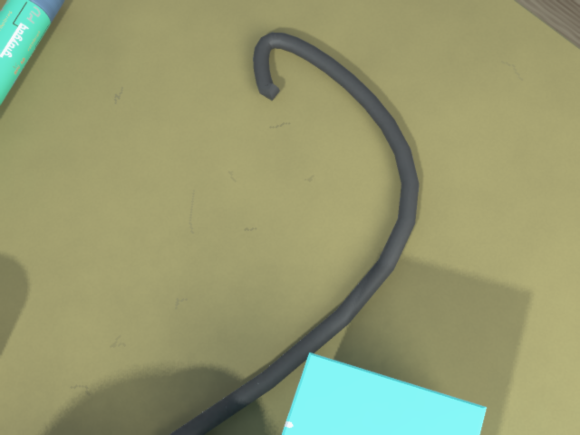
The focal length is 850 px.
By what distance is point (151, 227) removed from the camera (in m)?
0.298

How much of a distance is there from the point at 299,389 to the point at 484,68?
150mm

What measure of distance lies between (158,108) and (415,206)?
0.343 ft

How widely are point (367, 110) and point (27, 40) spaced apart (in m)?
0.132

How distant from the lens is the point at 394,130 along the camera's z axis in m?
0.298

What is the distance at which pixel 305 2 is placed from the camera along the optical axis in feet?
1.092

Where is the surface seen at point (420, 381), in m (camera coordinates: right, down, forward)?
(0.041, 0.052, 0.267)

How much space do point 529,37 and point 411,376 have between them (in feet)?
0.449

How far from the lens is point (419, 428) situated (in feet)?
0.713

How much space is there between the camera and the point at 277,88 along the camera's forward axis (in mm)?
312

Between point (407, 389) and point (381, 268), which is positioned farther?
point (381, 268)

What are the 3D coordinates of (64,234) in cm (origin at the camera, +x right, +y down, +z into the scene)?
(-8.0, 0.6, 30.0)

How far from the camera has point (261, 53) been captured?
1.040ft

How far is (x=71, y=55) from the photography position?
0.333 metres

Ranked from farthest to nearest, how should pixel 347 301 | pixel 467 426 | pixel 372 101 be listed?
pixel 372 101, pixel 347 301, pixel 467 426

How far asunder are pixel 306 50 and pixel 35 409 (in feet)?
0.520

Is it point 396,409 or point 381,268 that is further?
point 381,268

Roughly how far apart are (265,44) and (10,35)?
3.78 inches

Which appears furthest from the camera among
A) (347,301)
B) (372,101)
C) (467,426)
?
(372,101)

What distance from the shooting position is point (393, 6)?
0.328 m

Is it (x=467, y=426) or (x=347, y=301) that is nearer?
(x=467, y=426)

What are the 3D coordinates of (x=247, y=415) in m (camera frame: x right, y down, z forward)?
(-0.013, 0.063, 0.267)

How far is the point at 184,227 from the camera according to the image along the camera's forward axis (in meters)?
0.297
